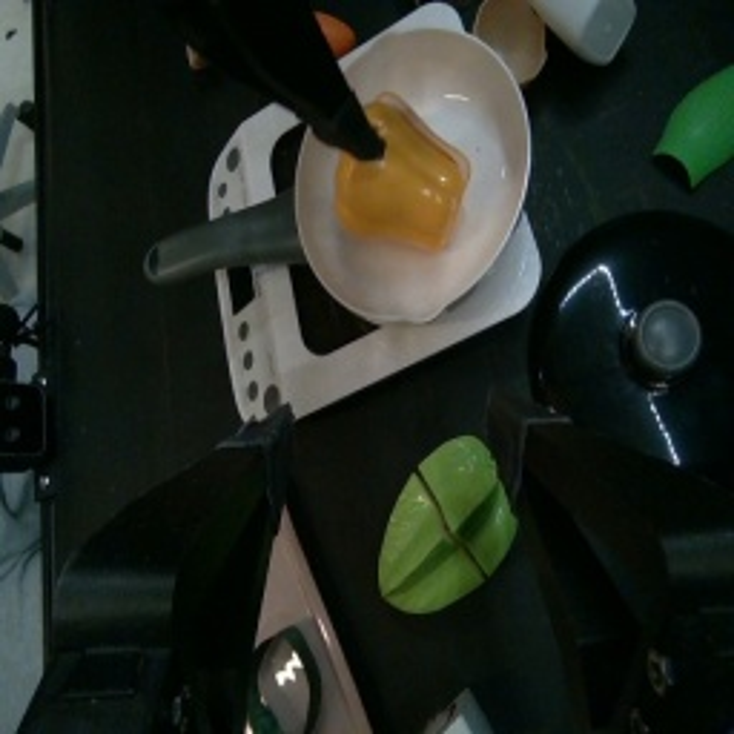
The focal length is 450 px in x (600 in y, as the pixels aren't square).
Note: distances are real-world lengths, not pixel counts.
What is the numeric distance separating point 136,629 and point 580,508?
0.086 meters

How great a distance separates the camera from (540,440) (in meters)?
0.111

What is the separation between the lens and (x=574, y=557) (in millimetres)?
112

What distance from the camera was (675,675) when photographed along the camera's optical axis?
70 mm

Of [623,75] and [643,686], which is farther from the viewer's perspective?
[623,75]

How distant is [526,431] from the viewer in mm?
118

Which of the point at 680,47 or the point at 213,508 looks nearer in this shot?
the point at 213,508

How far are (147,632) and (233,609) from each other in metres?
0.040

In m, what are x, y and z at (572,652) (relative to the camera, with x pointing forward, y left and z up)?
(0.103, -0.047, -0.050)

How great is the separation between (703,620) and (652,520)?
0.042 ft

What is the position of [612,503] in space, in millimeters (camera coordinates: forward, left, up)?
(84, -46, -19)

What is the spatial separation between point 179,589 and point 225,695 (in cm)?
3.9

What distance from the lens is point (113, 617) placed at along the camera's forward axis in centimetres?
7.0

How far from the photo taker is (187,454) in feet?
0.994

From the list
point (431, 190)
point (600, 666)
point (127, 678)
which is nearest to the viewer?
point (127, 678)

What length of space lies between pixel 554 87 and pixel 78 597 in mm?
296

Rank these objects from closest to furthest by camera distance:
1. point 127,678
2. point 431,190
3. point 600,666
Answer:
point 127,678 → point 600,666 → point 431,190

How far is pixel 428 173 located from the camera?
21.0 cm

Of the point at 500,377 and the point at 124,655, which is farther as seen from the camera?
the point at 500,377

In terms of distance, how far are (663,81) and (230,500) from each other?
28.7cm

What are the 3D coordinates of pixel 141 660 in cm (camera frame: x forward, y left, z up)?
(7.1, 3.6, -3.5)

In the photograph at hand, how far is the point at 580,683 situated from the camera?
0.329 ft

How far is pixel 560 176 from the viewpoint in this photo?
256mm
